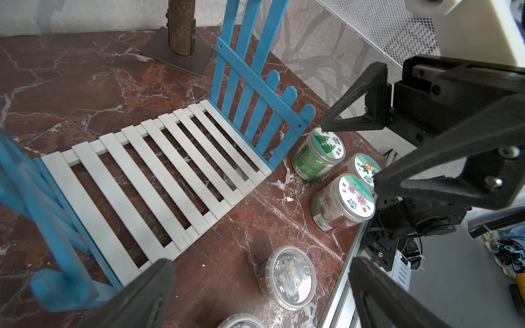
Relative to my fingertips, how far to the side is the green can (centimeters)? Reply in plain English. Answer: To line the gripper up with the green can, it needs to move 11.8 centimetres to the right.
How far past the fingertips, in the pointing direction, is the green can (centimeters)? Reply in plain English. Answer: Looking down the gripper's axis, the fingertips are behind the green can by 26.7 centimetres.
